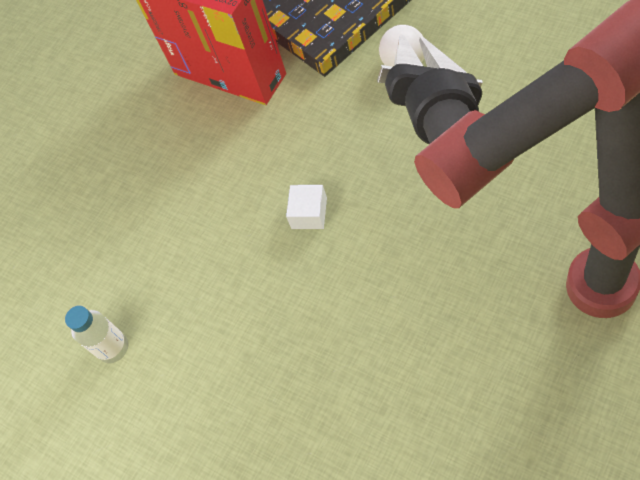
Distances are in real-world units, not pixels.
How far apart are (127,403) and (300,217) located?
32.6 cm

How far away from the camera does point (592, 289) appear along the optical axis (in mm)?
944

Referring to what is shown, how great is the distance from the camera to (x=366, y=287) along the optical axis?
1.035 meters

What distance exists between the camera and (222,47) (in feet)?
3.650

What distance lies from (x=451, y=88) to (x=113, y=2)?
78.7 centimetres

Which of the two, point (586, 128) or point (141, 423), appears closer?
point (141, 423)

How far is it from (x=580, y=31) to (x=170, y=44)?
0.598 m

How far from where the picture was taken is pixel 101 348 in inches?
39.55

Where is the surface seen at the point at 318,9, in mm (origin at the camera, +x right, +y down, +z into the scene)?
(-2, -352, 1226)

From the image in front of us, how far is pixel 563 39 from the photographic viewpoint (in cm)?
116.1

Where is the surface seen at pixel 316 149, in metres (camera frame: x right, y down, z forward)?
(-0.005, -0.130, 1.147)

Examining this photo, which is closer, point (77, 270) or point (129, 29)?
point (77, 270)

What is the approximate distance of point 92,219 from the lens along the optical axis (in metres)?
1.160

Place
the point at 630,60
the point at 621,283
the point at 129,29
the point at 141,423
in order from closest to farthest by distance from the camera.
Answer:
the point at 630,60 → the point at 621,283 → the point at 141,423 → the point at 129,29

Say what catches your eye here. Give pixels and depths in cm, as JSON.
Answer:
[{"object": "block", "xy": [306, 207], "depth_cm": 106.4}]

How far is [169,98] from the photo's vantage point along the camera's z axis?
1.239 metres

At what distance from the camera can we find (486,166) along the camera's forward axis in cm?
72.5

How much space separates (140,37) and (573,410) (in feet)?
2.879
